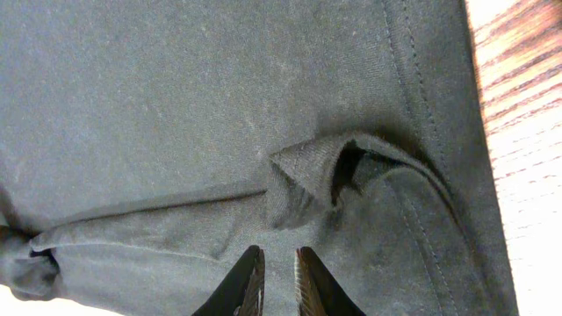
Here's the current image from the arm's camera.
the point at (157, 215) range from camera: 19.3 cm
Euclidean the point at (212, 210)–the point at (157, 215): 5.4 cm
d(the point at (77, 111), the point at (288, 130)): 16.4 cm
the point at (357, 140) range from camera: 10.3 cm
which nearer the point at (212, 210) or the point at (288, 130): the point at (288, 130)
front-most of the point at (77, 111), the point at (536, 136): the point at (536, 136)
